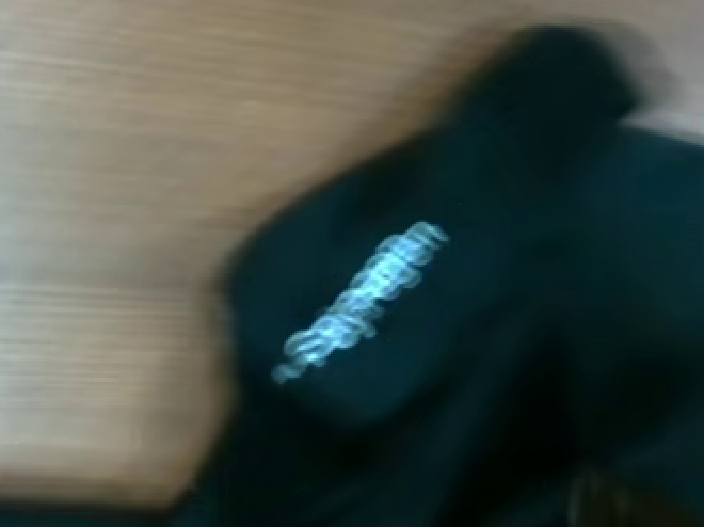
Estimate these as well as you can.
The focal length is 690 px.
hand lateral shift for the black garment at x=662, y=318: Right by 14.6 cm
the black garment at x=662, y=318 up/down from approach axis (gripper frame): Down by 5.9 cm
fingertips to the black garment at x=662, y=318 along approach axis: 14.1 cm
